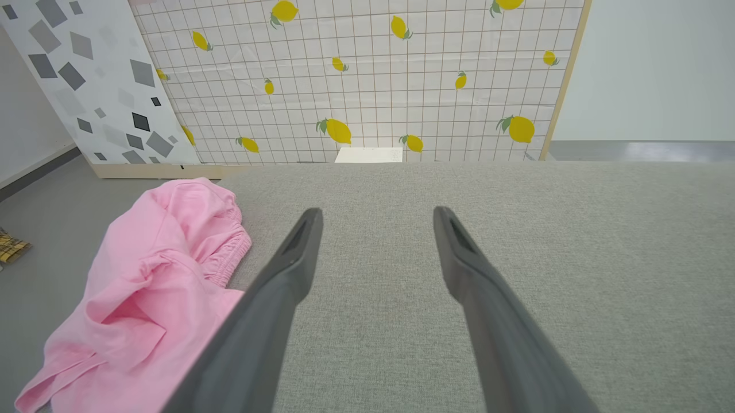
[INFO] pixel (135, 122) depth (from camera): 0.984 metres
[INFO] dist pixel (135, 122) to pixel (378, 42): 0.905 metres
[INFO] range to pixel (579, 128): 0.992 metres
[INFO] pixel (378, 42) camera distance: 0.763 metres
[INFO] measured depth of pixel (160, 390): 0.191 metres
